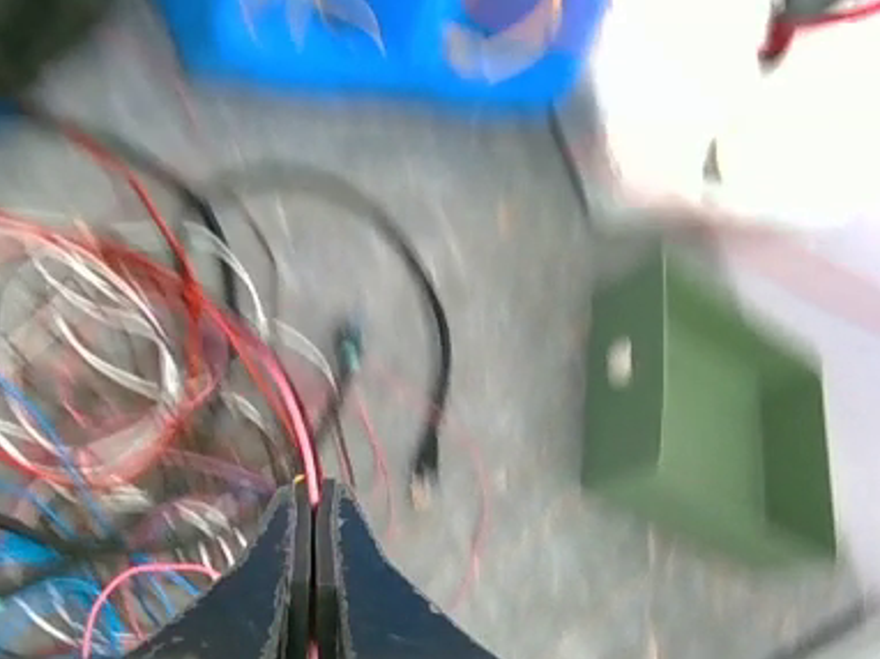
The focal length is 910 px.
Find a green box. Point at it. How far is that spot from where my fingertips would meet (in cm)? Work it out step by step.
Where the fingertips would meet: at (316, 508), depth ~ 14.9 cm
Green box: at (706, 413), depth ~ 72.3 cm
Forward = object depth - fingertip depth = 72.3 - 14.9 = 57.4 cm
Right of the fingertips ~ 30.7 cm
Down from the fingertips ~ -0.4 cm
Straight-line distance = sqrt(forward**2 + right**2 + down**2) = sqrt(57.4**2 + 30.7**2 + (-0.4)**2) = 65.1 cm
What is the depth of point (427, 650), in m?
0.081
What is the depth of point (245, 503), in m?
0.474
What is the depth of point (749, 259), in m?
0.848
